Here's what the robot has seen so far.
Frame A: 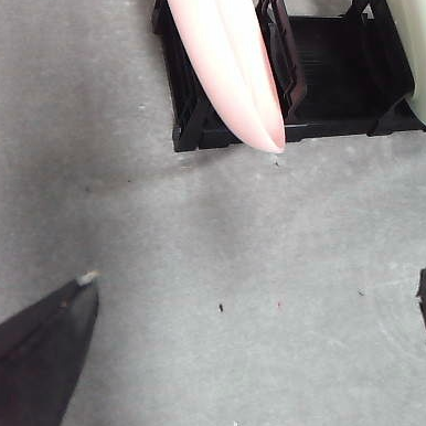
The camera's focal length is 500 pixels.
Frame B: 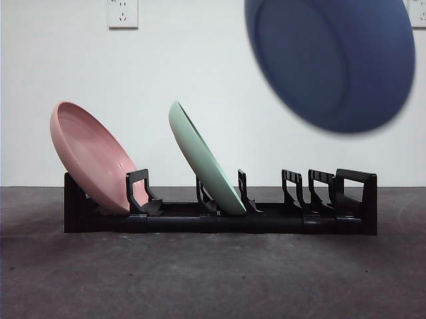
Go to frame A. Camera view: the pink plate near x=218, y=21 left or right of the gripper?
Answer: left
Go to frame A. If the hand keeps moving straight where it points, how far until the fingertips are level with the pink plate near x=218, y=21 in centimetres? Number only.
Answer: 15.2
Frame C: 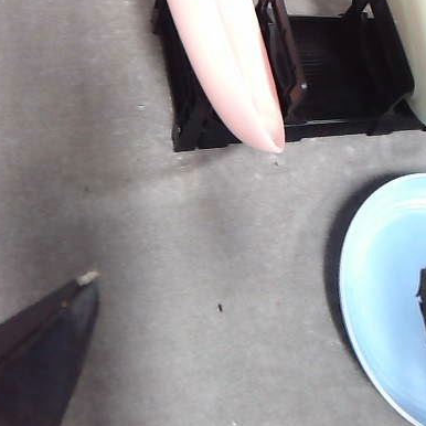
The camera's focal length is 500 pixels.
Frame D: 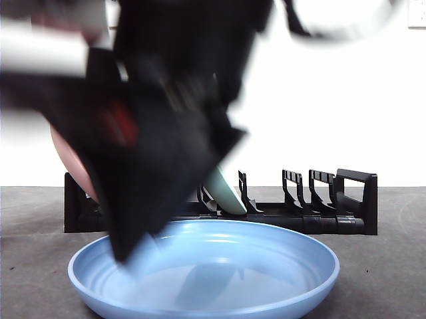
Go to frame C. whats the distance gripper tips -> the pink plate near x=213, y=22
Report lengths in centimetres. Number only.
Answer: 15.9
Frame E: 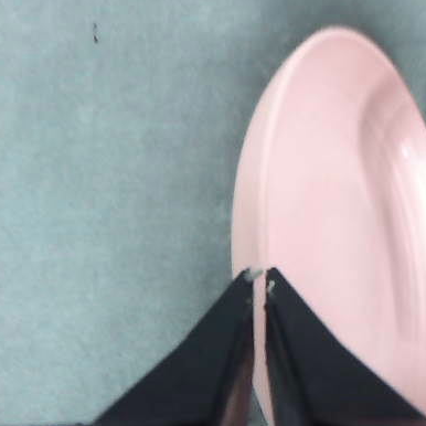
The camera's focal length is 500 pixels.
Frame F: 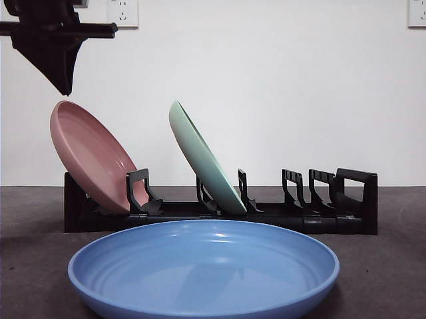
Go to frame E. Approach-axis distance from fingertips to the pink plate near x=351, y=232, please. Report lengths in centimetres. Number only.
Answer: 11.2
